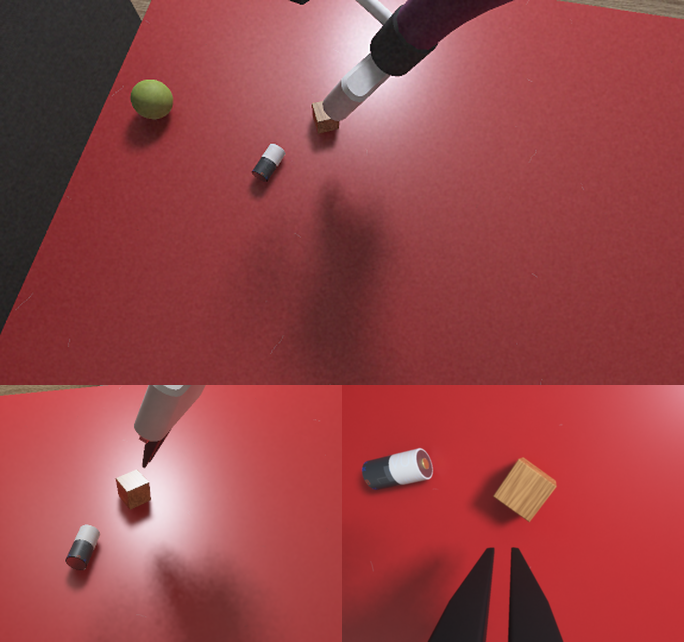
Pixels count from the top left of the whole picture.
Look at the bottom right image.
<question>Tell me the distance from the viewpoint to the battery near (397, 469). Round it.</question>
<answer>Depth: 20 centimetres.</answer>
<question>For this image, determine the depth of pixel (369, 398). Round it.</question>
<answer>Roughly 21 centimetres.</answer>
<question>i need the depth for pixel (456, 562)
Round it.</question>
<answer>Maybe 24 centimetres.</answer>
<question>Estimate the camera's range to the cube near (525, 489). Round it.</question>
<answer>It's about 18 centimetres away.</answer>
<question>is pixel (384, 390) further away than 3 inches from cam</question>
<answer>Yep</answer>
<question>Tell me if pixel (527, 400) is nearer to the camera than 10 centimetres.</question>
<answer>Nope</answer>
